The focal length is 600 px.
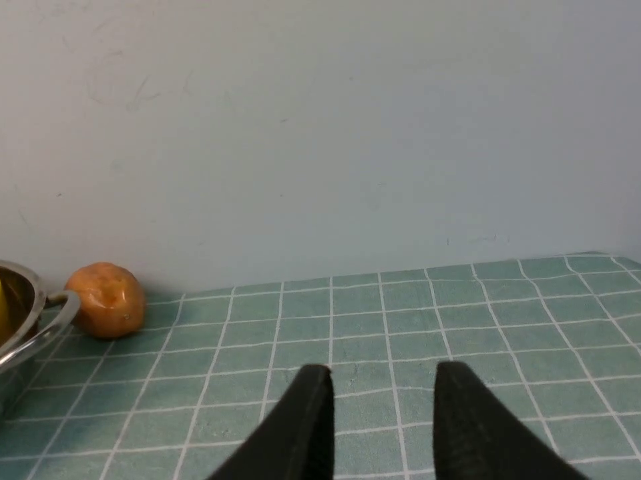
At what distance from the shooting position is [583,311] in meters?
0.501

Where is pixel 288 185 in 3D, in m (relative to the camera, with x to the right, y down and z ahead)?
(-0.030, -0.051, 0.569)

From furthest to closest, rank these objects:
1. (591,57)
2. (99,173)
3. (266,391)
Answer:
1. (99,173)
2. (591,57)
3. (266,391)

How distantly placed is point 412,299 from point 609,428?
0.688ft

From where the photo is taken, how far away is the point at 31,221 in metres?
0.586

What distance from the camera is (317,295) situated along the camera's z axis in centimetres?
57.5

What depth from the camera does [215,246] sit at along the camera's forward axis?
59.5cm

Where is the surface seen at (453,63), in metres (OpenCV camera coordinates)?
(0.114, -0.153, 0.520)

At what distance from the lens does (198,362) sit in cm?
49.7

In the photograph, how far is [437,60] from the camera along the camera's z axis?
519 millimetres

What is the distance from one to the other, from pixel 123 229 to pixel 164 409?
0.680ft

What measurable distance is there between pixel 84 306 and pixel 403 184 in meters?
0.298

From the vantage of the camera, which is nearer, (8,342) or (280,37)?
(8,342)

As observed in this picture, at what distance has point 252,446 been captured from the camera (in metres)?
0.086

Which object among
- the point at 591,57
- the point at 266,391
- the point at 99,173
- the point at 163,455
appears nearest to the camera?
the point at 163,455

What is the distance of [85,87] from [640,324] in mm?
503

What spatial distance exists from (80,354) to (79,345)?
14 millimetres

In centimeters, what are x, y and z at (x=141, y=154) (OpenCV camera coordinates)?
(-16.0, -7.7, 55.9)

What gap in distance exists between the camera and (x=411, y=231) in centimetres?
58.6

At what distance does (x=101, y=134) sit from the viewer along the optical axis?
0.552m

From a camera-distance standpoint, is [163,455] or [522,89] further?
[522,89]

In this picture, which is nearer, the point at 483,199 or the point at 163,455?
the point at 163,455

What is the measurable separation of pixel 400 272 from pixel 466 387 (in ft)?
1.649
